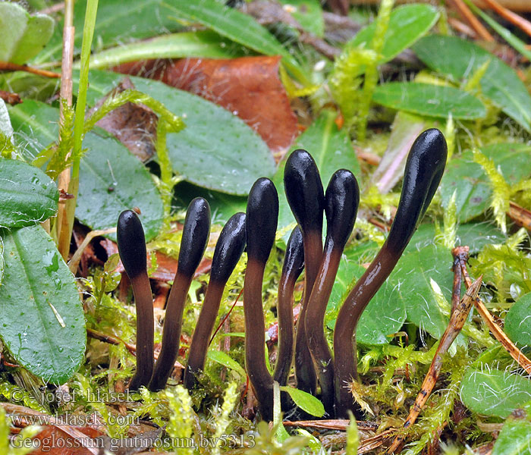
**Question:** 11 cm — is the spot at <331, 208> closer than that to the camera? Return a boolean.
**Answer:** False

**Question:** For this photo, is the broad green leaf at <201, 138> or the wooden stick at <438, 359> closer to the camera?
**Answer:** The wooden stick.

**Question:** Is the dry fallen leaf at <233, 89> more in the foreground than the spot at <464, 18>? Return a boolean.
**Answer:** True

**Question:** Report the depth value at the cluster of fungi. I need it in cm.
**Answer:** 15.4 cm.

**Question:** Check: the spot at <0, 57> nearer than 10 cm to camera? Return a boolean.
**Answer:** False

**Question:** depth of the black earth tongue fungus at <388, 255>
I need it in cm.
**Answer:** 14.3 cm.

